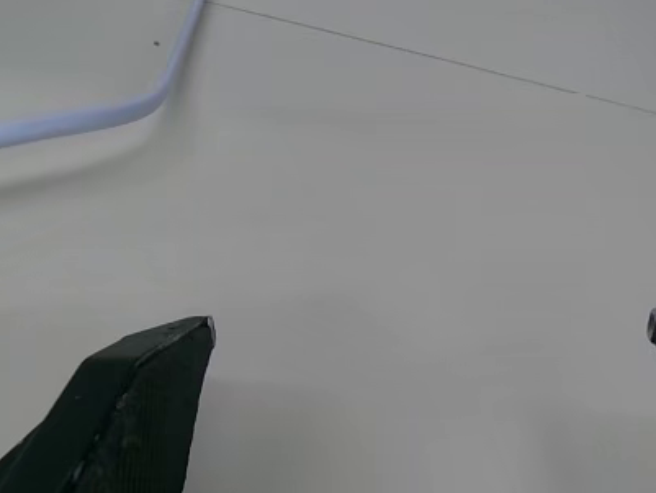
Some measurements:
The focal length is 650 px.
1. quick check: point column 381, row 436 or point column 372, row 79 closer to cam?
point column 381, row 436
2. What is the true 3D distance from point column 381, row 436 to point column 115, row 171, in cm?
9.9 cm
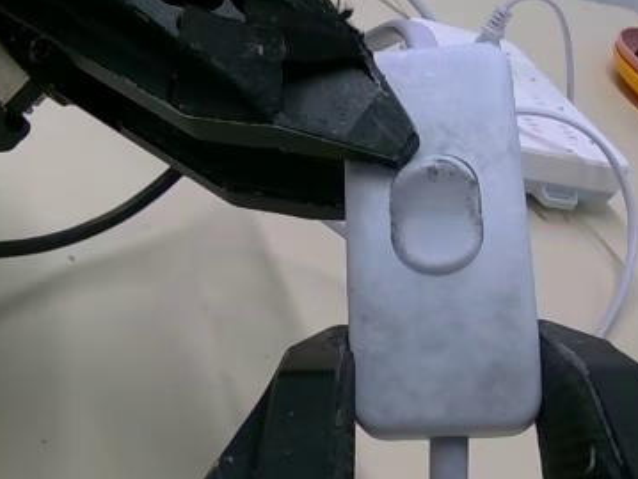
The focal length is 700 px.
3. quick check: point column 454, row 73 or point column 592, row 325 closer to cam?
point column 454, row 73
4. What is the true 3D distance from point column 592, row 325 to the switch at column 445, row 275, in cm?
25.1 cm
